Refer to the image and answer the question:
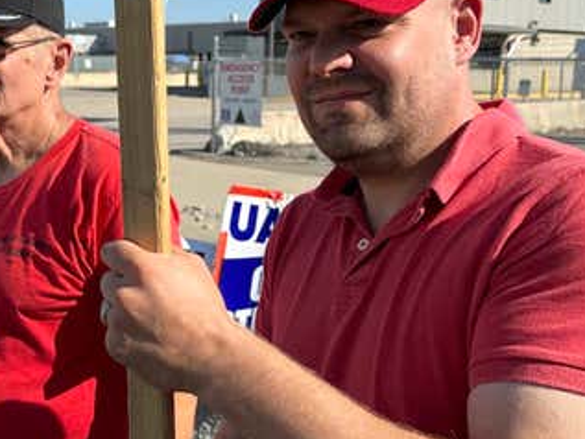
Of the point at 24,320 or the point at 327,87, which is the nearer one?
the point at 327,87

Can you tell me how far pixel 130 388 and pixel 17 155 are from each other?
1427 mm

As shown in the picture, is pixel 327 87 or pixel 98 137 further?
pixel 98 137

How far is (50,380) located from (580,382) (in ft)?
5.30

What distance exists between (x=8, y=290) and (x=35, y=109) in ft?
1.63

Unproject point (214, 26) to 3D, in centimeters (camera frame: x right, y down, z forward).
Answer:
(-494, -1226, 6534)

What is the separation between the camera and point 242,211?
3.89 meters

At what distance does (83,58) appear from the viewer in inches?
2587

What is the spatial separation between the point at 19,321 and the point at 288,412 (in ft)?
4.81

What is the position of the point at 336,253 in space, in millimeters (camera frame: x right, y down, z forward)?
(71, 55, 1651)

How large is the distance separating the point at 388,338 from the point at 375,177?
0.28 m

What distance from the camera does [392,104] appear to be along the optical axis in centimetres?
149

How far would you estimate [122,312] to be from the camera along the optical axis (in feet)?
4.01

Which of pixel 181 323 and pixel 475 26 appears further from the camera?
pixel 475 26

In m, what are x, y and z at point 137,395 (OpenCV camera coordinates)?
(-0.21, 0.24, 1.38)

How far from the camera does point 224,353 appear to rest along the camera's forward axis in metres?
1.18

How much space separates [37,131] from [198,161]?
15170 millimetres

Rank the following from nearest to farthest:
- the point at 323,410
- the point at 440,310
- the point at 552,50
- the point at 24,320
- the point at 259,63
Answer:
the point at 323,410 → the point at 440,310 → the point at 24,320 → the point at 259,63 → the point at 552,50

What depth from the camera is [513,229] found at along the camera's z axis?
1.32 m

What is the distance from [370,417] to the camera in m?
1.14

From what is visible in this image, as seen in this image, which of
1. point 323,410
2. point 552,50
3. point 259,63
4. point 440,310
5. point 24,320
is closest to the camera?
point 323,410

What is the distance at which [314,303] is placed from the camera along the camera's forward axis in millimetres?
1653

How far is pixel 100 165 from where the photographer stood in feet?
8.25
